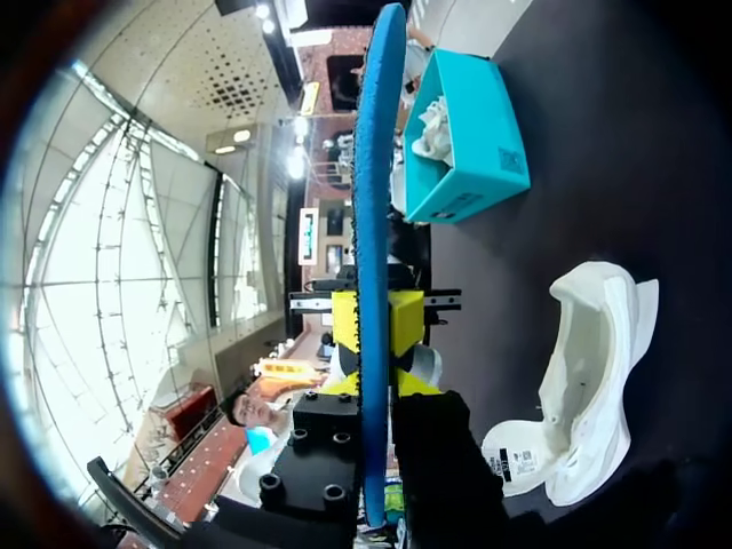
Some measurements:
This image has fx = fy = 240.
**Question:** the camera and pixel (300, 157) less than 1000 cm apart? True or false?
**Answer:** true

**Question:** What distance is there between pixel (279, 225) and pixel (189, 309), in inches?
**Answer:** roughly 147.7 in

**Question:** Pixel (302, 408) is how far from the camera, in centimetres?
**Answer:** It's roughly 7.3 cm from the lens.

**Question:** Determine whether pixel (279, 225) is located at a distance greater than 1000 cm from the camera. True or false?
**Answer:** false

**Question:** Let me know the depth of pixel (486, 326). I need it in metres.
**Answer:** 0.486 m from the camera.

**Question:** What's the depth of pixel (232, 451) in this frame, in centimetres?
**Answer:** Maybe 227.0 cm.

